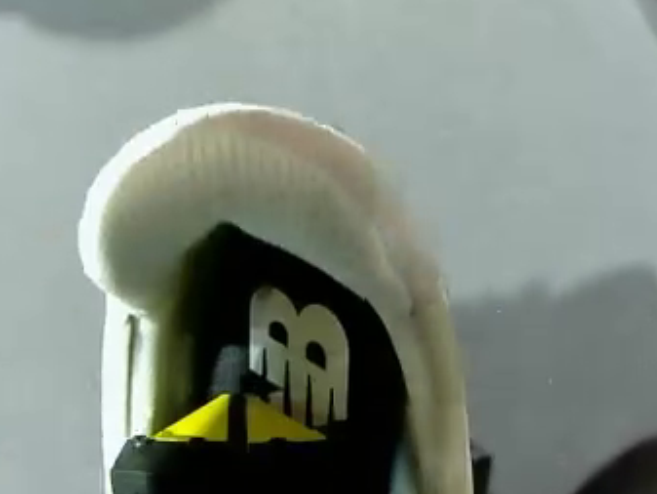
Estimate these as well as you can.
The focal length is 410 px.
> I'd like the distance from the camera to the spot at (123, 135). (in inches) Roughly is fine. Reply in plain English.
7 in.
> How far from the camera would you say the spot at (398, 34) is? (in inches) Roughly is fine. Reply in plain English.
Estimated at 7 in.
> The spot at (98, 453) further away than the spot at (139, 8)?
no
